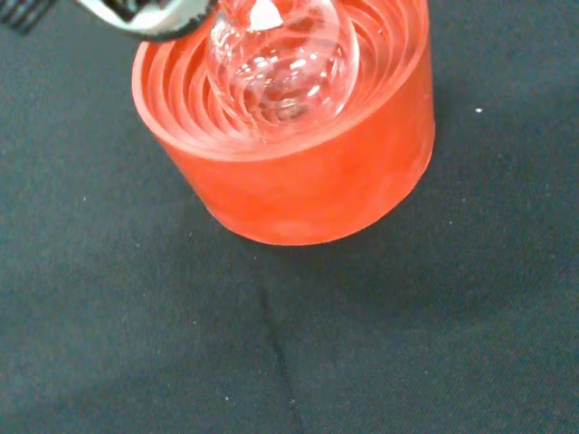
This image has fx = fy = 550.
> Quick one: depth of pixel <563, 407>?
14.9 cm from the camera.
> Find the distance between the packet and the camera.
I can't answer that: there isn't a packet in the photo.
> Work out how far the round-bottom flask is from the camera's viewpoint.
Estimated at 16.4 cm.
